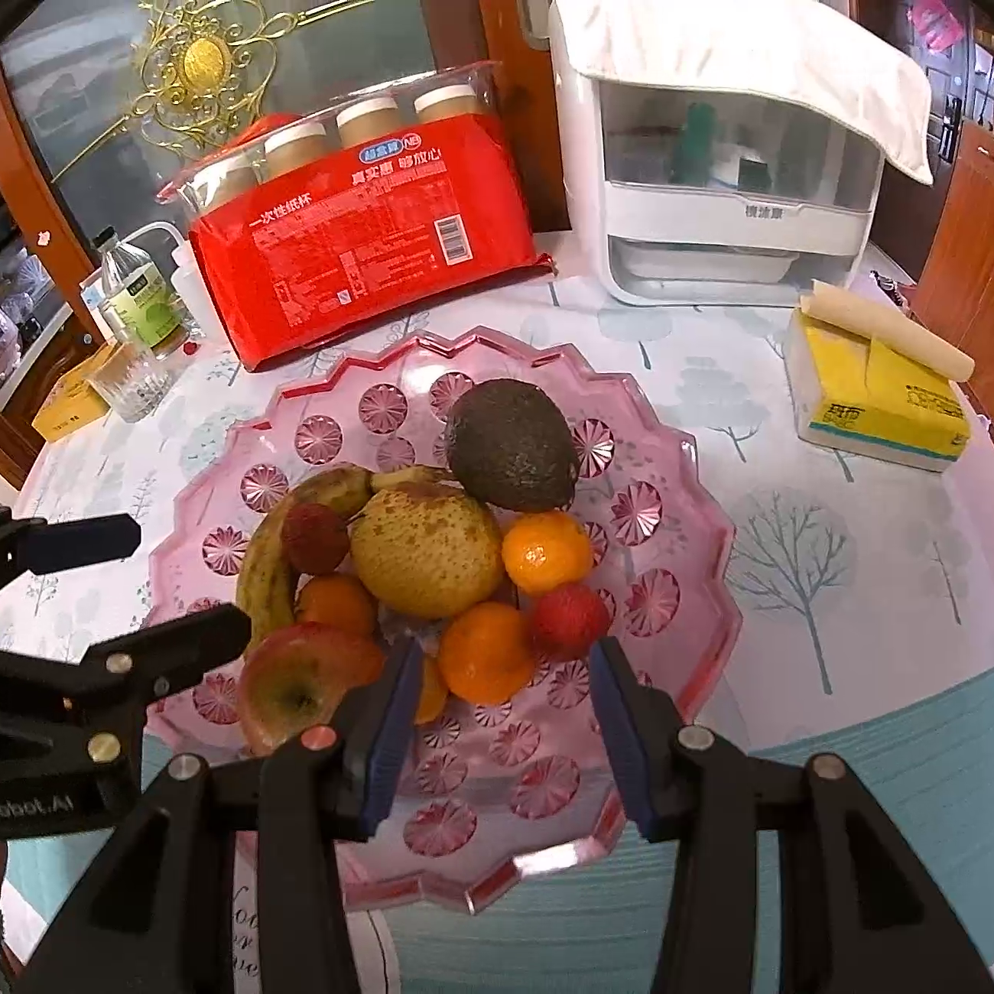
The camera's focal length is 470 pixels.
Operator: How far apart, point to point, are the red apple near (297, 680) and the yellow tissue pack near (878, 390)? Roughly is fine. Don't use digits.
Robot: Three hundred thirty-eight millimetres.
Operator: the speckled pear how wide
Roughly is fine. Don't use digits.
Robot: Sixty-nine millimetres.
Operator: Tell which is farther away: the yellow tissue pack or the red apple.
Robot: The yellow tissue pack.
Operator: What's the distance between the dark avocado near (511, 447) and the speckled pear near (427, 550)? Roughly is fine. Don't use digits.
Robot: Fifty-four millimetres.
